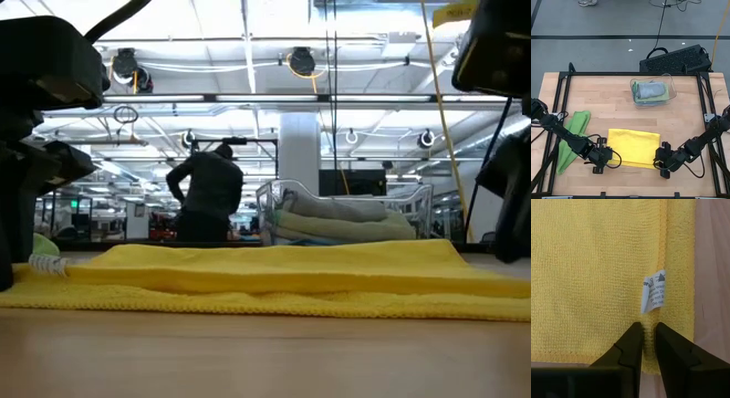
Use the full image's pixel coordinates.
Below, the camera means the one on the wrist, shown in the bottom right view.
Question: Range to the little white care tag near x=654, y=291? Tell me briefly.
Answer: The distance from the camera to the little white care tag near x=654, y=291 is 11.2 cm.

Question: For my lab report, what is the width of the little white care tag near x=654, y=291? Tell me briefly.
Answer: The real-world width of the little white care tag near x=654, y=291 is close to 1.4 cm.

